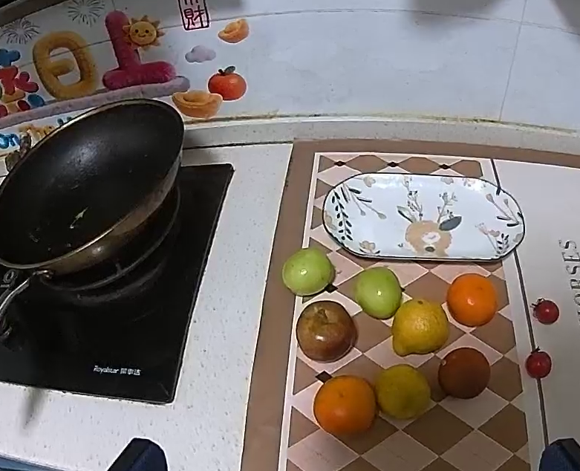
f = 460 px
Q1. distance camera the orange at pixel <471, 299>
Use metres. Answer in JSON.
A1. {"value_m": 0.486}

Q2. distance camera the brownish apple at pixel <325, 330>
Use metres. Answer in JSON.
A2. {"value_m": 0.474}

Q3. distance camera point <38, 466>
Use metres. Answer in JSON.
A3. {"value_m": 0.465}

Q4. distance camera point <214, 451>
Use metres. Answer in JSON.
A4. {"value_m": 0.451}

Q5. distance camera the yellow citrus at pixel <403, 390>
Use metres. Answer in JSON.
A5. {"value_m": 0.420}

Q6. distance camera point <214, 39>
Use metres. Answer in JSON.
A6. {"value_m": 0.656}

